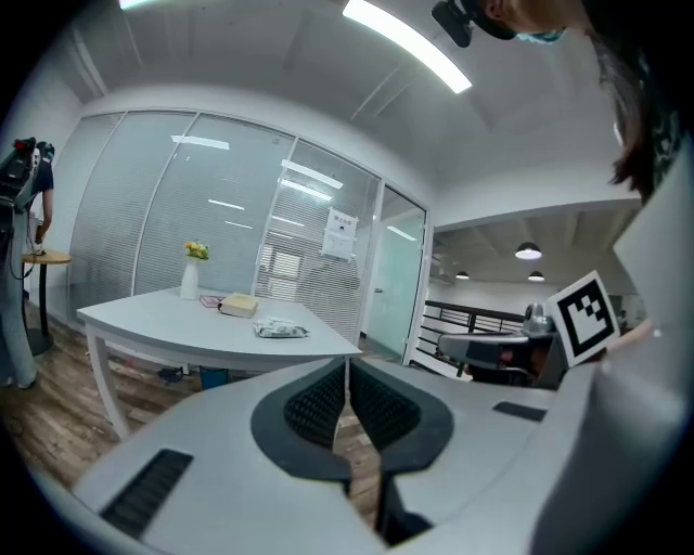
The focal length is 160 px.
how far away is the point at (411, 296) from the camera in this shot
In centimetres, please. 232.1 centimetres
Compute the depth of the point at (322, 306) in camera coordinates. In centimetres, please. 158.7 centimetres
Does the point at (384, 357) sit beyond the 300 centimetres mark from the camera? no
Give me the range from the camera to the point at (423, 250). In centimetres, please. 231.9 centimetres
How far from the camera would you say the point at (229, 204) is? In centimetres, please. 114.9 centimetres
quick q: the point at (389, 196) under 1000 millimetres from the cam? no
